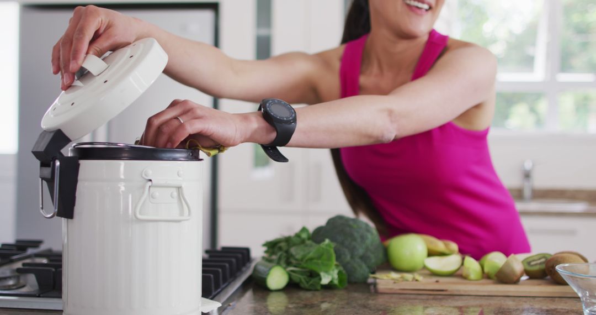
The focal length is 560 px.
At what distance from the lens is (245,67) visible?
1341mm

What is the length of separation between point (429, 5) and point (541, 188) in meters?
2.24

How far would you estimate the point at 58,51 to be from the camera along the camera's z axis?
0.89 meters

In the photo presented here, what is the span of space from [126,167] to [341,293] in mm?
482

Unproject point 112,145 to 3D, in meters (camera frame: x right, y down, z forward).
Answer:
(-0.22, -0.01, 0.67)

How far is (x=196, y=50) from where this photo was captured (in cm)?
121

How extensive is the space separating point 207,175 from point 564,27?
237 centimetres

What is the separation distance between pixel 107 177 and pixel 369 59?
96 cm

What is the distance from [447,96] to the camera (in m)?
1.08

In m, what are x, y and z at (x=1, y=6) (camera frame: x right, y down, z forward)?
(-2.00, -1.02, 3.75)

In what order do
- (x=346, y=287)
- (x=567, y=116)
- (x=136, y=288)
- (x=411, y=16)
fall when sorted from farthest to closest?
(x=567, y=116)
(x=411, y=16)
(x=346, y=287)
(x=136, y=288)

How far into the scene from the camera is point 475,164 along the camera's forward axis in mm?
1368

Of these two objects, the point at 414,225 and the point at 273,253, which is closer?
the point at 273,253

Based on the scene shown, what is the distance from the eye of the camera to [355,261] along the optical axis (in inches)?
42.5

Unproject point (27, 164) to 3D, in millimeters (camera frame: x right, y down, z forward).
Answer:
(-1434, 40, 2947)

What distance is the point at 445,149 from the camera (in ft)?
4.32

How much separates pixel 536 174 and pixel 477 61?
88.5 inches

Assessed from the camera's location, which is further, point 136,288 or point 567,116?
point 567,116

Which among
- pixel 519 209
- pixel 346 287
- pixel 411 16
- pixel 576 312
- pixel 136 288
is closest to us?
pixel 136 288

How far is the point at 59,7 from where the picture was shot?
300cm

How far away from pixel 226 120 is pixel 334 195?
2114 millimetres

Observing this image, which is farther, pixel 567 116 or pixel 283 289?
pixel 567 116

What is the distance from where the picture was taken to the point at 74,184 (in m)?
0.68
